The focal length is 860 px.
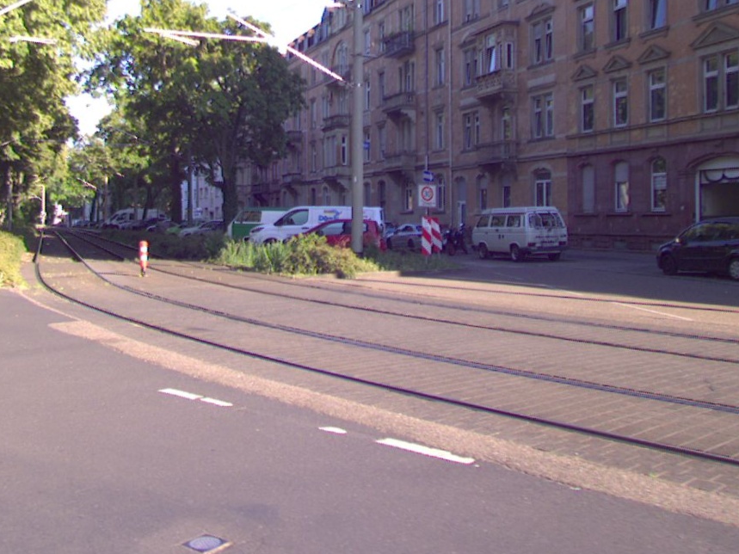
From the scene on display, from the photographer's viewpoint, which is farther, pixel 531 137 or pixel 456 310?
pixel 531 137

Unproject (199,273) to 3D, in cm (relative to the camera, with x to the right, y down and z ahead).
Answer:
(-511, -9, 2538)

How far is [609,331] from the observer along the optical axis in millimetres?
12380

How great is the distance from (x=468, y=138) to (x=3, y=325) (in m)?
39.0

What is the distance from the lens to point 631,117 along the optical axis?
3584 cm

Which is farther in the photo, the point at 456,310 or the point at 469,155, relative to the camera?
the point at 469,155

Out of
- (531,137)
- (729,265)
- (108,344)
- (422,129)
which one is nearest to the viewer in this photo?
(108,344)

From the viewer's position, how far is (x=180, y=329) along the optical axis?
12100 millimetres

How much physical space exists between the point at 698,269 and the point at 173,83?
30219 millimetres

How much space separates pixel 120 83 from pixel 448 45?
2311 cm

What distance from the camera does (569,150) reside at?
39.9 m

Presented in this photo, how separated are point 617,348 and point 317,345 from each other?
3632 mm

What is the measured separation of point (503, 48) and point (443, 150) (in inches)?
367

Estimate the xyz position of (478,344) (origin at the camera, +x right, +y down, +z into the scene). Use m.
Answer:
(1.33, 0.79, 10.82)

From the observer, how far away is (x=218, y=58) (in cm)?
3967

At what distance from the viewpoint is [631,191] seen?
3607cm

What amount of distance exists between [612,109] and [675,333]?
26.9m

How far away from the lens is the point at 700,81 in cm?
3205

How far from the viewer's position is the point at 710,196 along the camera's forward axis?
3338 centimetres

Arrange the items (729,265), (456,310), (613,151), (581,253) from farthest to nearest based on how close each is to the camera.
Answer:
(581,253), (613,151), (729,265), (456,310)

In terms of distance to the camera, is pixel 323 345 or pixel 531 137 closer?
pixel 323 345

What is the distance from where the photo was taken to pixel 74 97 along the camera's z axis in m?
37.5

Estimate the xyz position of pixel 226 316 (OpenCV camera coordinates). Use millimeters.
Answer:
(-2337, 610, 13947)
